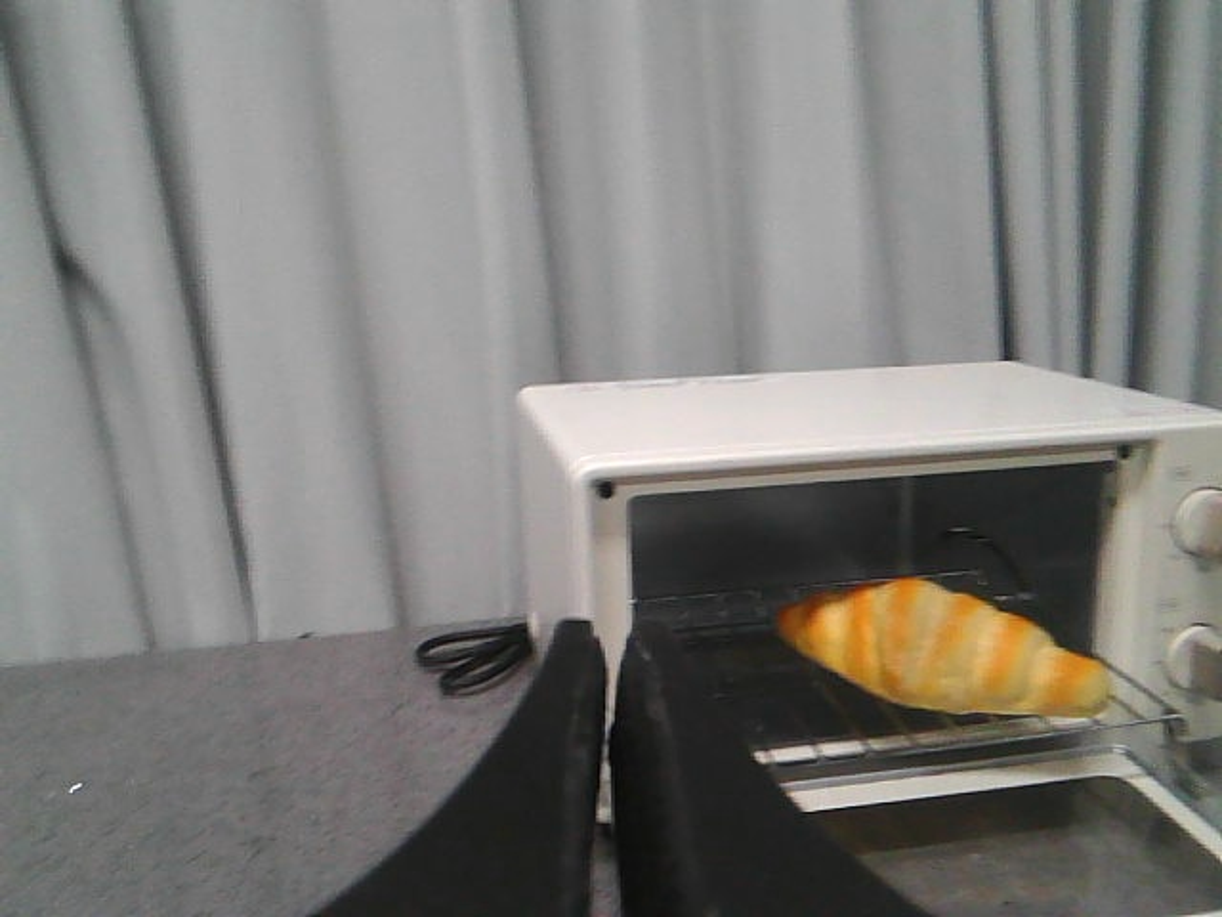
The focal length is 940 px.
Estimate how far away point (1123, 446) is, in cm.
47.3
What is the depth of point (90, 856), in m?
0.473
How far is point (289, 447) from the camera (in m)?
0.678
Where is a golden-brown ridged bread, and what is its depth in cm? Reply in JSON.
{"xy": [923, 644], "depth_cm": 44.4}
